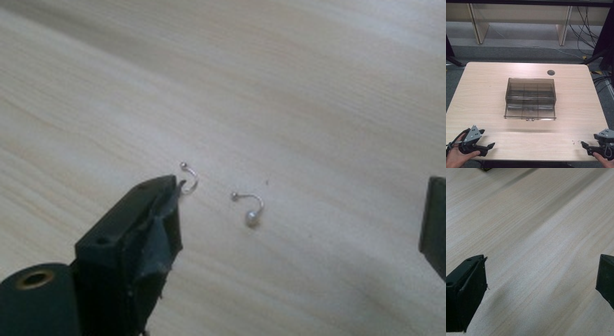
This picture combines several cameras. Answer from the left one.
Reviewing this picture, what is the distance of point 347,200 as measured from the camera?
0.138 m

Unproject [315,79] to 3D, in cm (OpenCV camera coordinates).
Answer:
(4.5, -4.3, 16.8)

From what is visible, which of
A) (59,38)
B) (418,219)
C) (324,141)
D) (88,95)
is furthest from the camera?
(59,38)

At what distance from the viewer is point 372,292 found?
0.122 metres

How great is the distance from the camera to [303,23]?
0.609ft

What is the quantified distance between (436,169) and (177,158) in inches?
4.38

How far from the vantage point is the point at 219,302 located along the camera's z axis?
5.16 inches

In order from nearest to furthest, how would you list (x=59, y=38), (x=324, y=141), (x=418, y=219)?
(x=418, y=219)
(x=324, y=141)
(x=59, y=38)

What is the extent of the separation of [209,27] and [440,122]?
0.127 metres

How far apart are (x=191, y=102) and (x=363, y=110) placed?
8.1 cm

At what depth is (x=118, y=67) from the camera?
19.4cm

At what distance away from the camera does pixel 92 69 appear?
0.197m

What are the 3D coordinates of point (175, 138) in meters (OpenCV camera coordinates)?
(-0.021, -0.013, 0.167)

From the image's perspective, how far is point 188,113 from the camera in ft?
0.566

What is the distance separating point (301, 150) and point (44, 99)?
133 mm

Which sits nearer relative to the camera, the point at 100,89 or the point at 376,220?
the point at 376,220

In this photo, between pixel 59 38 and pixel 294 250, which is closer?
pixel 294 250

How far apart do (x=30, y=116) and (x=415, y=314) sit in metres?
0.194

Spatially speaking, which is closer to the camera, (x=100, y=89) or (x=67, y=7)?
(x=100, y=89)

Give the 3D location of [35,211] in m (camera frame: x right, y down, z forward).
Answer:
(-0.080, 0.019, 0.164)

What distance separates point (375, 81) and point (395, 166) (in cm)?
4.5

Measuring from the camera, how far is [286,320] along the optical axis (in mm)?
124

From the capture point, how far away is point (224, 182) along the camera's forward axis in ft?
0.501
